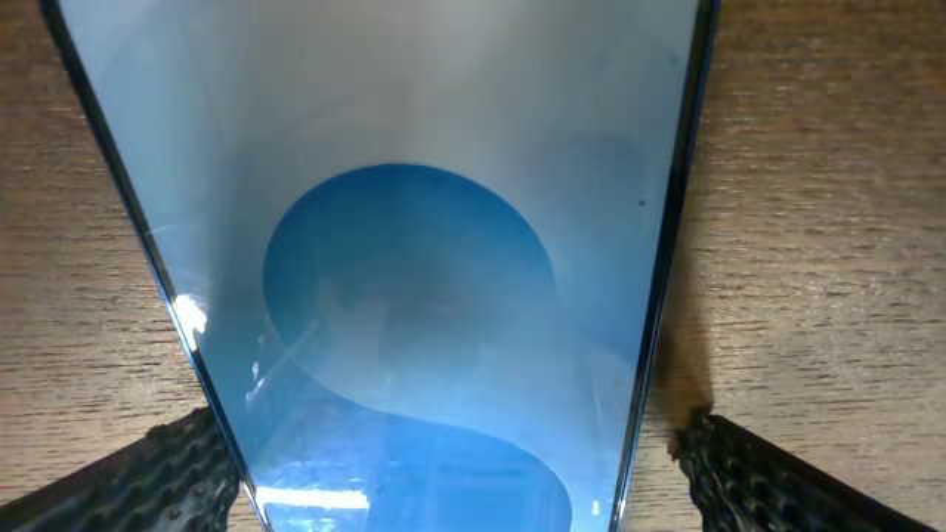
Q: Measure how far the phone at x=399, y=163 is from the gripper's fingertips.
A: ~2.3 inches
